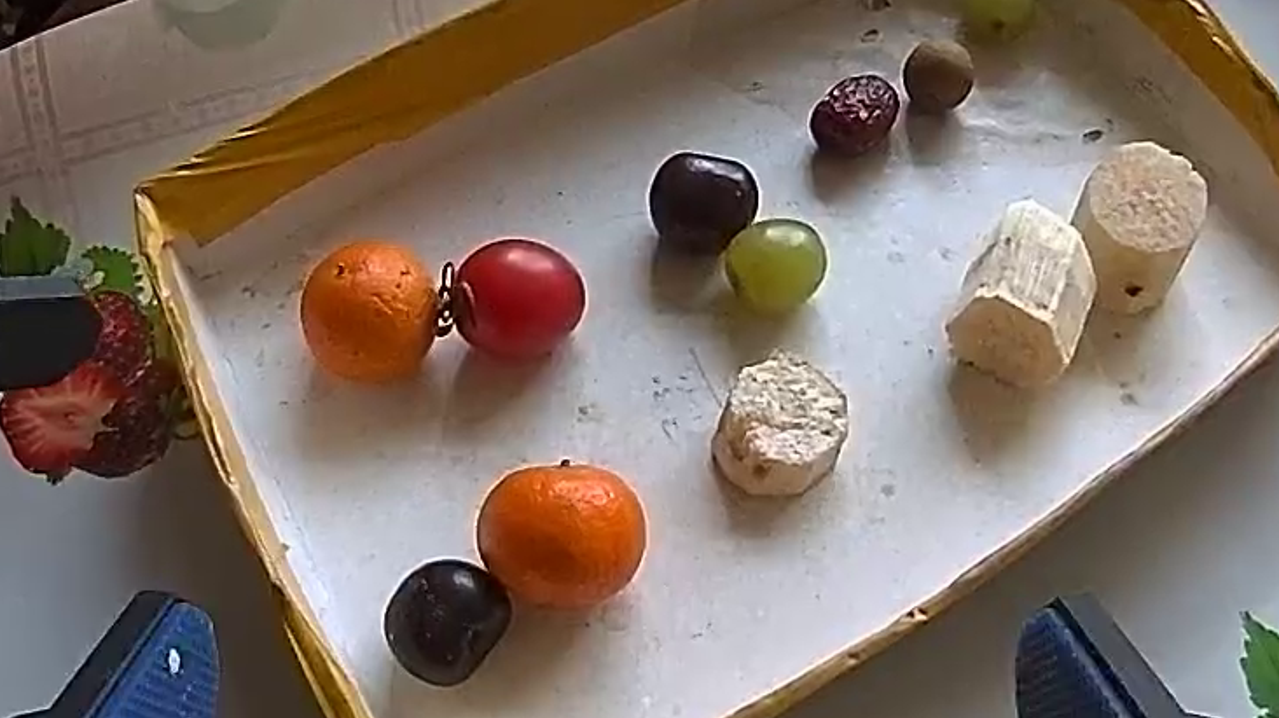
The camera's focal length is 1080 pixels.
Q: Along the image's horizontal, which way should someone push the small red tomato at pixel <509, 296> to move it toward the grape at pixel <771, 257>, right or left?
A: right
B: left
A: A
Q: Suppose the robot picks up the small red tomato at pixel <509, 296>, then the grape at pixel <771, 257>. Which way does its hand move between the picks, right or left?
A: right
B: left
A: A
